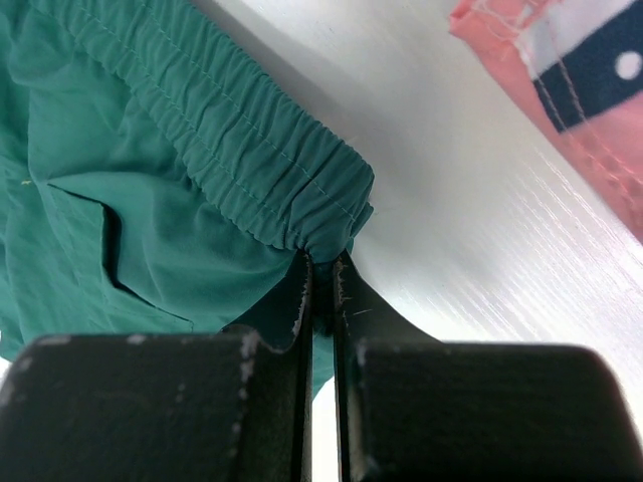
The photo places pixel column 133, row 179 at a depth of 213mm.
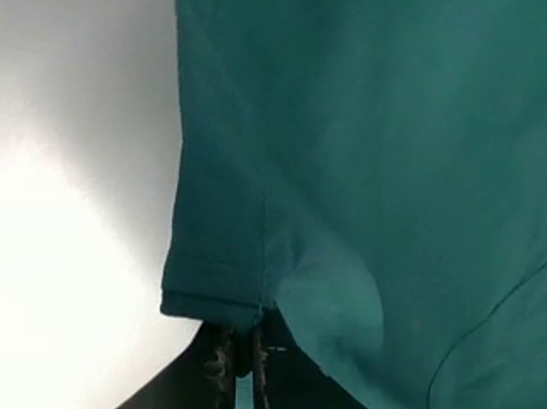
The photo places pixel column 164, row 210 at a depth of 243mm.
